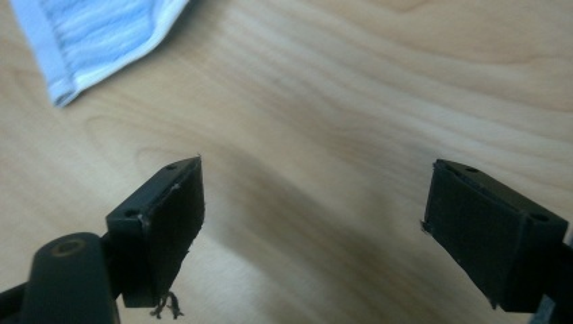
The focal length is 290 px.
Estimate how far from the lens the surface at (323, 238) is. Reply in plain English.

0.122 meters.

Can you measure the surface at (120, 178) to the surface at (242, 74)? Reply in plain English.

Estimated: 0.072 meters.

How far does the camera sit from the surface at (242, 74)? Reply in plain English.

Close to 0.133 meters.

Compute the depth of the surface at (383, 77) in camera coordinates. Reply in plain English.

The depth is 0.129 meters.

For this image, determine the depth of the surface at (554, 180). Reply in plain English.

Looks like 0.119 meters.

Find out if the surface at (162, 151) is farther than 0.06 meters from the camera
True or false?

True.

